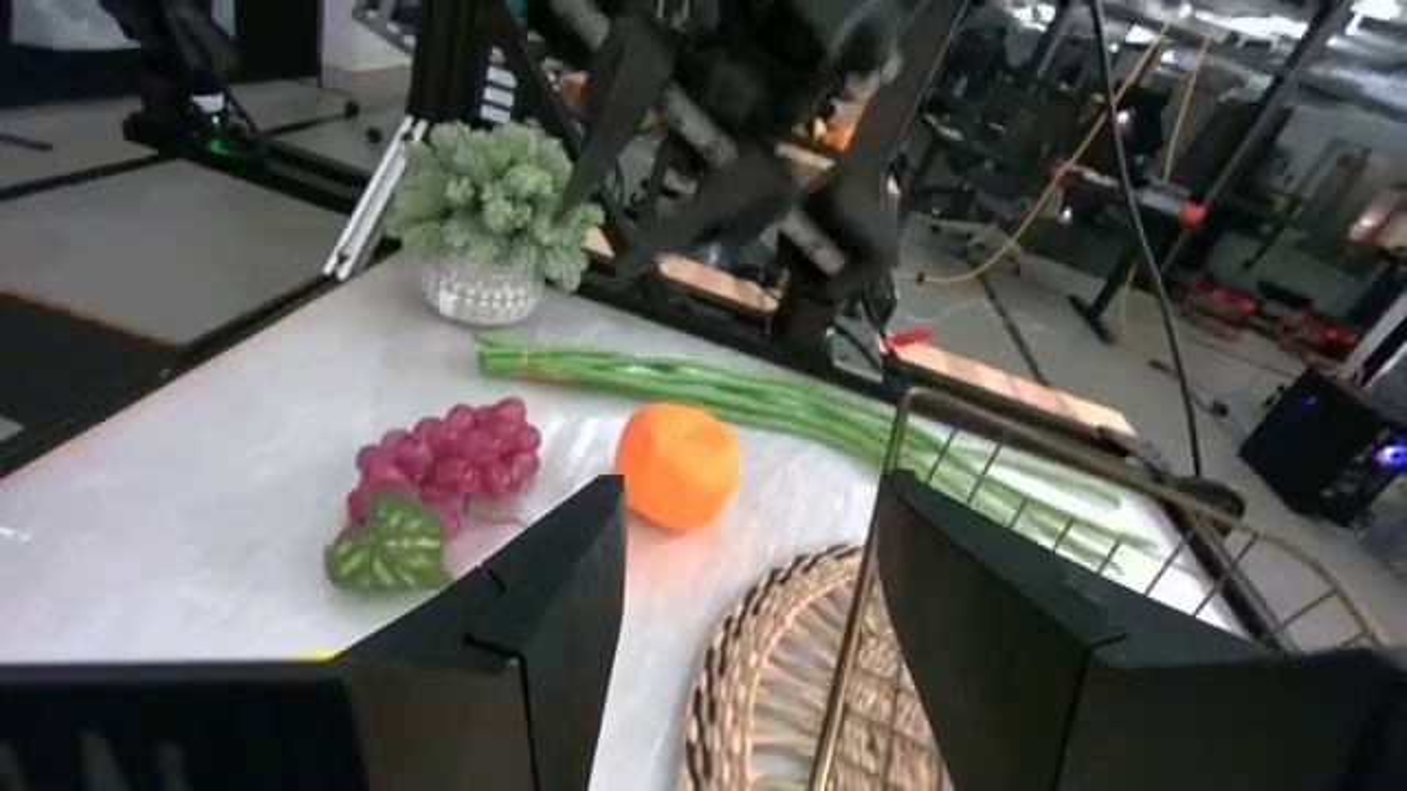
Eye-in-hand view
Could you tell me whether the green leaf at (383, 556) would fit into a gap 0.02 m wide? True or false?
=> False.
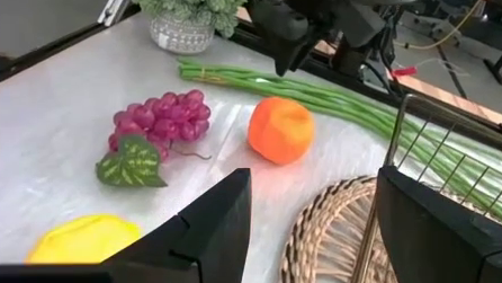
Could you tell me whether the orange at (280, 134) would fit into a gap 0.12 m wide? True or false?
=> True.
